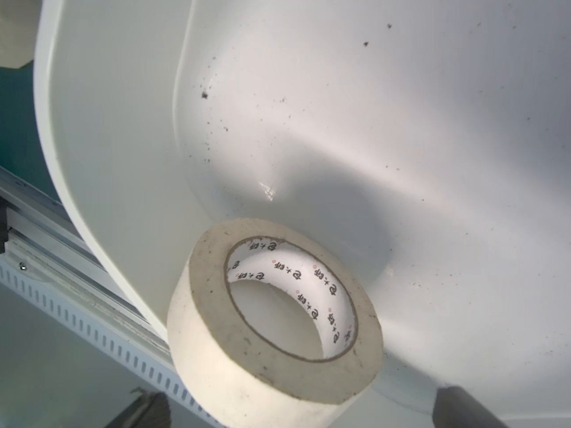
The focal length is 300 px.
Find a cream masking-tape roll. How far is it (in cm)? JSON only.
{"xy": [277, 396], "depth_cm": 11.6}
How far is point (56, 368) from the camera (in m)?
0.384
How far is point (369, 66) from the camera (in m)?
0.165
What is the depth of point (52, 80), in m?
0.130
